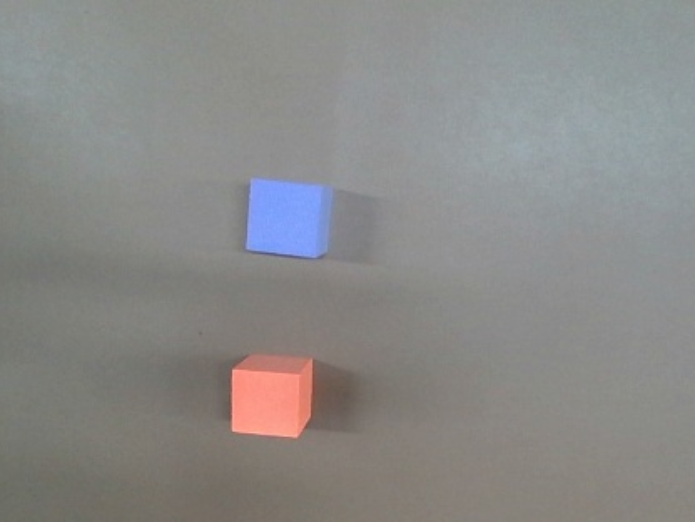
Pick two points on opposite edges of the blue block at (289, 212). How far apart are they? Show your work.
Actual span ≈ 6.1 cm
Opposite edges: (285, 255), (292, 182)
Span in pixels = √((292 - 285)² + (255 - 182)²) = 73 px
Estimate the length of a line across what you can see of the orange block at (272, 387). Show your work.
Actual span ≈ 7.8 cm
Opposite edges: (272, 355), (272, 435)
Span in pixels = 435 - 355 = 80 px
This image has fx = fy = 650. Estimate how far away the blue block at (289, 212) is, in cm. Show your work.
Distance = focal length × actual span / span in pixels = 650 × 6.1 / 73 = 54.3 cm
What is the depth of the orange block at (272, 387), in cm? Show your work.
Distance = focal length × actual span / span in pixels = 650 × 7.8 / 80 = 63.4 cm
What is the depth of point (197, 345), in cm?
64.4
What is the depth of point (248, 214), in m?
0.609
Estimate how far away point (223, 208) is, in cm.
60.9
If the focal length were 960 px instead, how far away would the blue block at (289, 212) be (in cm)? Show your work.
Distance = focal length × actual span / span in pixels = 960 × 6.1 / 73 = 80.2 cm
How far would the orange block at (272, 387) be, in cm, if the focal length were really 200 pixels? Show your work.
Distance = focal length × actual span / span in pixels = 200 × 7.8 / 80 = 19.5 cm
